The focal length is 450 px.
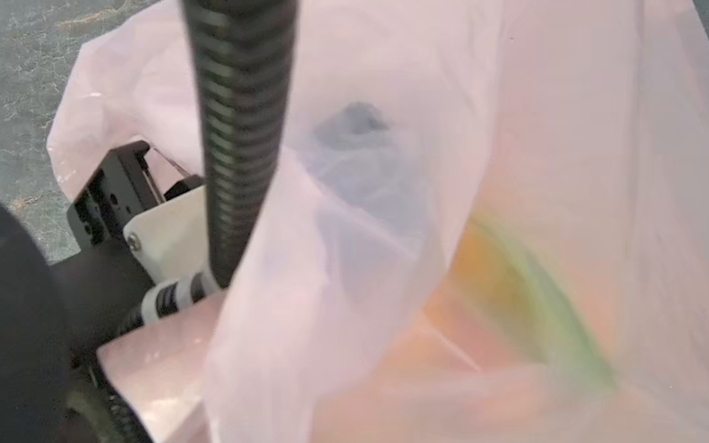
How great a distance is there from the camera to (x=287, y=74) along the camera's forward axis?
0.060 m

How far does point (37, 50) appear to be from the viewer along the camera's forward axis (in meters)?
0.365

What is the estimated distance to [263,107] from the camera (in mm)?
61

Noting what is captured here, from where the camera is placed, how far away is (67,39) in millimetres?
363

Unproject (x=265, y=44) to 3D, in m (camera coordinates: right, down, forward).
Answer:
(-0.011, -0.020, 0.051)

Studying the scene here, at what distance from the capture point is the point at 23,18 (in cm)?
37.0

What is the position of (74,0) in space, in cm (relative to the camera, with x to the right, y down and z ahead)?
(-26.6, -19.7, 36.6)

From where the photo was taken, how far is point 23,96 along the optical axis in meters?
0.361

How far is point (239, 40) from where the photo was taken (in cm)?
4.9

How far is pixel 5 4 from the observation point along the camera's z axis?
1.227 feet

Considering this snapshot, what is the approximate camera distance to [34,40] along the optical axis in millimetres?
366
